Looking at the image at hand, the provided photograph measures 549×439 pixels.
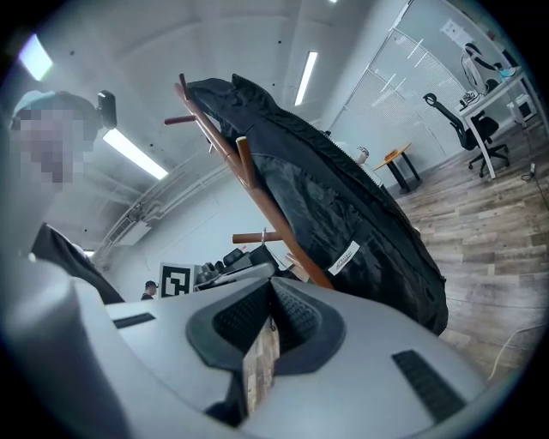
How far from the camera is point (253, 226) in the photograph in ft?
9.953

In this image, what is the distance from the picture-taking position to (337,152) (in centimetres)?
18.7

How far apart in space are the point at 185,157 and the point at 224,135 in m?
3.284

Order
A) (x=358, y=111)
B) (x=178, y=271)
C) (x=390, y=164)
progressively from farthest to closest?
(x=358, y=111)
(x=390, y=164)
(x=178, y=271)

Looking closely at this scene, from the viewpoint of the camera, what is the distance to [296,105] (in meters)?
2.332

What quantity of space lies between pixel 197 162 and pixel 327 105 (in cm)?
370.0

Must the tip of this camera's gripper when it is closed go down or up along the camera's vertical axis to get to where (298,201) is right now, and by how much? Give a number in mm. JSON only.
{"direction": "up", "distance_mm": 77}

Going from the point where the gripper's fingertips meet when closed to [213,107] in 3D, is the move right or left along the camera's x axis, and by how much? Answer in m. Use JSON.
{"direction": "left", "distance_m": 0.159}

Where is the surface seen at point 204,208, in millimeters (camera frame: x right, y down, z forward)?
(-1728, -209, 2975)

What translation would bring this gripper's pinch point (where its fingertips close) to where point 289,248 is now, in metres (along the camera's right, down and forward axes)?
(0.036, 0.006, 0.135)

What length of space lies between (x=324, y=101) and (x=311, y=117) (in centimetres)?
60.9

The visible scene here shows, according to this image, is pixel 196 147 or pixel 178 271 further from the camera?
pixel 196 147

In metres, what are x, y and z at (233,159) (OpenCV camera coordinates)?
(-0.087, -0.124, 0.257)

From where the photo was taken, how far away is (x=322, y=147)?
0.188 m

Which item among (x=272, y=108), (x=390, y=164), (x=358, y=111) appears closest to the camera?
(x=272, y=108)

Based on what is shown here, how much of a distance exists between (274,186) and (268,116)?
0.438ft

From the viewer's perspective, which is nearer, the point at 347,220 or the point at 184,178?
the point at 347,220

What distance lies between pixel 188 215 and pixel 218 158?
5.317ft

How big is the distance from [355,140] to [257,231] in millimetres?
3499

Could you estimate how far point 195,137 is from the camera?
239.7 cm

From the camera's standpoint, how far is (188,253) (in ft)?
9.049

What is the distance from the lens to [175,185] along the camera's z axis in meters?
2.628

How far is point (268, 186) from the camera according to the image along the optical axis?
23.6 cm

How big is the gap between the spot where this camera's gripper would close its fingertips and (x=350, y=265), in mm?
135

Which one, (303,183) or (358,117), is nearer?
(303,183)

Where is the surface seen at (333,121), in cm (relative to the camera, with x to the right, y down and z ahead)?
(165.9, -271.3, 298.5)

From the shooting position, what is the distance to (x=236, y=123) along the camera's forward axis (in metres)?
0.253
